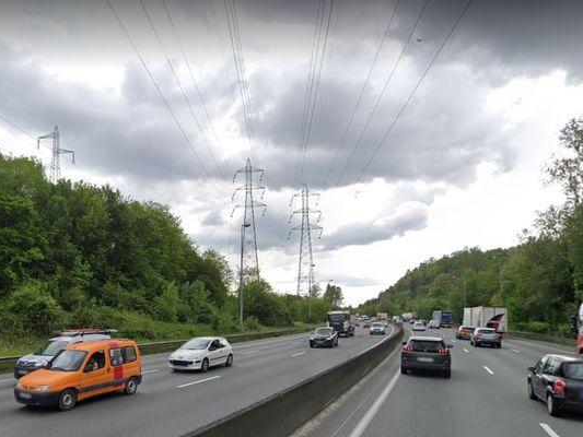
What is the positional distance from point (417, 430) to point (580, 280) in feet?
154

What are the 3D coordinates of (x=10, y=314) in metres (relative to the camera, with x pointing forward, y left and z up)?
(31.41, 17.12, -5.83)

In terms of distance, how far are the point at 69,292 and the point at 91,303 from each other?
3.04 meters

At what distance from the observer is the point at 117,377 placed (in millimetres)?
14320

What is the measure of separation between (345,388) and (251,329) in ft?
171

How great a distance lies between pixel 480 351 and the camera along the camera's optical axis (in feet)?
110

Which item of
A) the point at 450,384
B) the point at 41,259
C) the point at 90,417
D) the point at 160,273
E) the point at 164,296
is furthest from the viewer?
the point at 160,273

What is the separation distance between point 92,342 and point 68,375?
165 centimetres

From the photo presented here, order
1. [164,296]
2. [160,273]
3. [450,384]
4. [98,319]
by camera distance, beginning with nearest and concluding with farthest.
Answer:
[450,384] → [98,319] → [164,296] → [160,273]

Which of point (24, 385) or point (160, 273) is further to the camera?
point (160, 273)

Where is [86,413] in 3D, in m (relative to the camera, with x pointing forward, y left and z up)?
(12.04, 4.77, -4.56)

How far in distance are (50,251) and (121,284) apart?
13.0 meters

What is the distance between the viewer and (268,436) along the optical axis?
25.5 ft

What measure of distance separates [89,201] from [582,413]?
54.4 m

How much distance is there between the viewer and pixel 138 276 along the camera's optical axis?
61503 millimetres

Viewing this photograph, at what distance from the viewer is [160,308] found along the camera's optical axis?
52.4m

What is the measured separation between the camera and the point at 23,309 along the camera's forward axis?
32258 millimetres

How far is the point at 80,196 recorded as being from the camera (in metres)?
57.4

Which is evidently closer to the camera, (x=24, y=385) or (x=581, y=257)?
(x=24, y=385)

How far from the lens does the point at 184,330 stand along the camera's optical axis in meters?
47.7

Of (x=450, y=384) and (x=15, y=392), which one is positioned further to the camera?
(x=450, y=384)

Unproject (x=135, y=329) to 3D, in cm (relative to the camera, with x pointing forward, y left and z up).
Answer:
(3993, 1210, -859)

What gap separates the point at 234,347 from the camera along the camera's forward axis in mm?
38830
